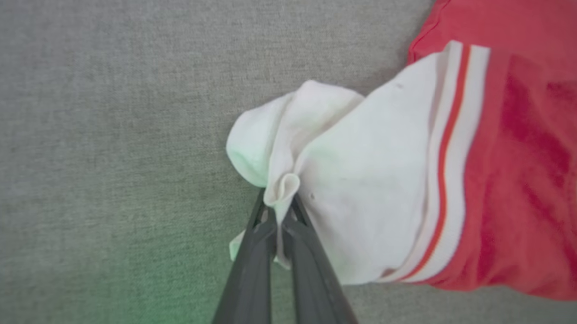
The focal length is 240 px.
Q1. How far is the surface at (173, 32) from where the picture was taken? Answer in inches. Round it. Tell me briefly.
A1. The depth is 5in.

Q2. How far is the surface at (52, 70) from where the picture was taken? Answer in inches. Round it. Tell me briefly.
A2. The depth is 4in.

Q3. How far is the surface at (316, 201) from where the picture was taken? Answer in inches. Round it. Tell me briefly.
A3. The depth is 4in.

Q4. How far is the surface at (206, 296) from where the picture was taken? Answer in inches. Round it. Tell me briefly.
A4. The depth is 4in.

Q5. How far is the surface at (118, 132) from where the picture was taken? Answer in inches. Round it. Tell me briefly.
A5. The depth is 4in.

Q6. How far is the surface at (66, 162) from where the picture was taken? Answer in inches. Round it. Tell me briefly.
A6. The depth is 4in.

